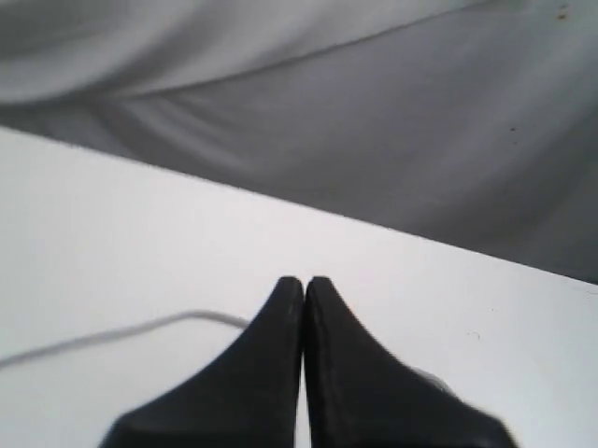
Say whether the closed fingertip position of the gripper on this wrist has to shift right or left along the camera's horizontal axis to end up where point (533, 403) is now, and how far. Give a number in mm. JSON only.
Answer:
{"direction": "right", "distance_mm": 232}

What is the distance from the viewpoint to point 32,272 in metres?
0.552

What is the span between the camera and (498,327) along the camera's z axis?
524 millimetres

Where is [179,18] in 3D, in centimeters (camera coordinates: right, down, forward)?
(-28.0, -44.5, 109.9)

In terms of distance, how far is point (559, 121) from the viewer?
3.367ft

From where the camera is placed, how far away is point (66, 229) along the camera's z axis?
609 millimetres

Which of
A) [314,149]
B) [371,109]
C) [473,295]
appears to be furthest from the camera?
[314,149]

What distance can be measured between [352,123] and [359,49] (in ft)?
0.634

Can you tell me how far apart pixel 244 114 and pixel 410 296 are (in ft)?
2.703

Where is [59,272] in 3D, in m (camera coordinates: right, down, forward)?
(-0.284, 0.079, 0.554)

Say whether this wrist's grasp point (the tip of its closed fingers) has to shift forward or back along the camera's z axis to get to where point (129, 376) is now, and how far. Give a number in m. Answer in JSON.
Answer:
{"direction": "forward", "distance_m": 0.338}

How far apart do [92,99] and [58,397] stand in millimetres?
1103

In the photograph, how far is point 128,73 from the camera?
124.0cm

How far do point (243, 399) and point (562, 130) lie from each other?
115.9 centimetres

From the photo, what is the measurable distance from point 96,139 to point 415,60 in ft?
3.262

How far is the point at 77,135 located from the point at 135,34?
0.481m

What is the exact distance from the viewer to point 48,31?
3.979ft

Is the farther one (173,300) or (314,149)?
(314,149)

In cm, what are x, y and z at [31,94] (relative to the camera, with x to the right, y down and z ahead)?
(-79.4, -33.2, 138.5)

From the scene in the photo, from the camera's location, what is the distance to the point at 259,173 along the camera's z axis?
1.359 m

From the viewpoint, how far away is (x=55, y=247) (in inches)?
22.92

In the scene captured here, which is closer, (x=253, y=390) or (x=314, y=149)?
(x=253, y=390)

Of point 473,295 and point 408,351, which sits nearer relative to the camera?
point 408,351

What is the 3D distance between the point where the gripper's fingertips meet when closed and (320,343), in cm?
3.7

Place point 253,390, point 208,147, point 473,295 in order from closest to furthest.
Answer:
point 253,390
point 473,295
point 208,147

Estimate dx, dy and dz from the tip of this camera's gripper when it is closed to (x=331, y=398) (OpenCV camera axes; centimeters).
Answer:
(0.3, -0.7, -5.6)

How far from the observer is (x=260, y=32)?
1069 millimetres
